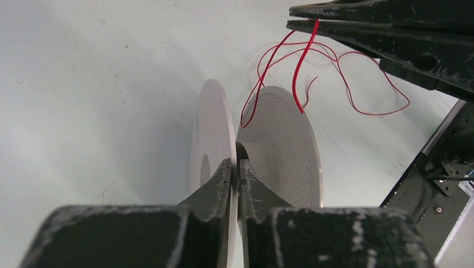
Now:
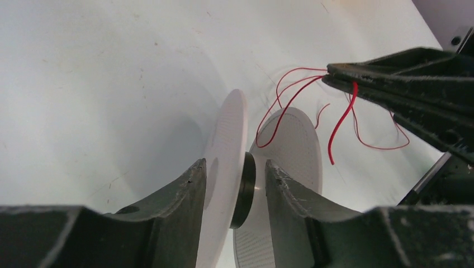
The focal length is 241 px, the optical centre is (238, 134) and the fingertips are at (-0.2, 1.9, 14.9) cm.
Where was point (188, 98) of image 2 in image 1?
[168, 96]
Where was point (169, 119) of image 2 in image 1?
[152, 120]
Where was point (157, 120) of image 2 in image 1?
[140, 123]
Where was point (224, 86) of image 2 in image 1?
[203, 77]
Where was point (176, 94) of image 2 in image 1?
[156, 94]
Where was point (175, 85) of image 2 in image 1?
[153, 85]
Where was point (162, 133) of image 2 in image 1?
[147, 135]
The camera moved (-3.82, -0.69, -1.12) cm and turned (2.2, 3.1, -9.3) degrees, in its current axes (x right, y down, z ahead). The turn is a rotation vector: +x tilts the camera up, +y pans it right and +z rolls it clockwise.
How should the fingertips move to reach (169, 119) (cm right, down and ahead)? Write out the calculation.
In image 1: (152, 120)
Lens distortion: small
Without the rotation = (152, 120) rotated by (-2.2, -3.1, 9.3) degrees = (140, 114)
Parallax in x = 140 - 169 = -29 px
Pixels from centre = 140 - 238 = -98 px
Depth = (focal length * move right - pixels from centre * move ahead) / parallax = (241 * (-3.82) - (-98) * (-1.12)) / (-29) = (-920.62 - 109.76) / (-29) = -1030.38 / (-29) = 35.5 cm
Right of the camera = (x - centre x) * depth / focal length = (169 - 238) * 35.5 / 241 = -10.2 cm
Down from the camera = (y - centre y) * depth / focal length = (119 - 134) * 35.5 / 241 = -2.2 cm
From the fingertips = (right, down, depth) - fingertips = (-10.2, -2.2, 35.5) - (-0.2, 1.9, 14.9) = (-10.0, -4.1, 20.6) cm
Between the fingers? no
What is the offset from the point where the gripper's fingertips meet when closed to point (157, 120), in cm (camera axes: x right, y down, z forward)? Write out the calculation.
In image 1: (140, 123)
Lens distortion: small
Without the rotation = (140, 123) rotated by (-2.2, -3.1, 9.3) degrees = (127, 115)
Parallax in x = 127 - 157 = -30 px
Pixels from centre = 127 - 238 = -111 px
Depth = (focal length * move right - pixels from centre * move ahead) / parallax = (241 * (-3.82) - (-111) * (-1.12)) / (-30) = (-920.62 - 124.32) / (-30) = -1044.94 / (-30) = 34.8 cm
Right of the camera ≈ -11.8 cm
Down from the camera ≈ -1.9 cm
From the fingertips = (right, down, depth) - fingertips = (-11.8, -1.9, 34.8) - (-0.2, 1.9, 14.9) = (-11.6, -3.8, 19.9) cm
Between the fingers? no
